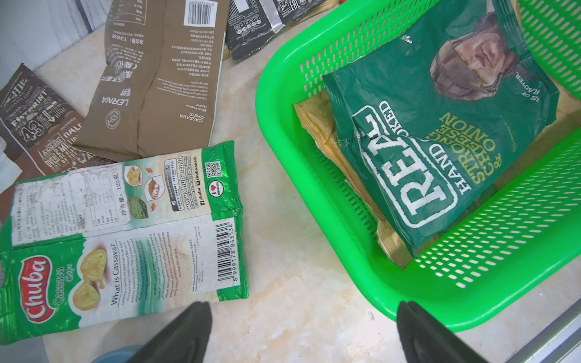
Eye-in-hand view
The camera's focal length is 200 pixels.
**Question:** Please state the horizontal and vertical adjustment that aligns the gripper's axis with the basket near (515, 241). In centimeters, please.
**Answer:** Go 18.1 cm to the right and 2.3 cm down.

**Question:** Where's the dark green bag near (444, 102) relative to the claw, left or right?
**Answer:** The dark green bag near (444, 102)? right.

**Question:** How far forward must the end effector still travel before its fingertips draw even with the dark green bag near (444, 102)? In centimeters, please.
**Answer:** Something like 17.1 cm.

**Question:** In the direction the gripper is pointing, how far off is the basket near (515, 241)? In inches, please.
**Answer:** It's 2.7 in.

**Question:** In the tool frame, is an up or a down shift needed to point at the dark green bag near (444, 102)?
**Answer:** It's up in the gripper's frame.

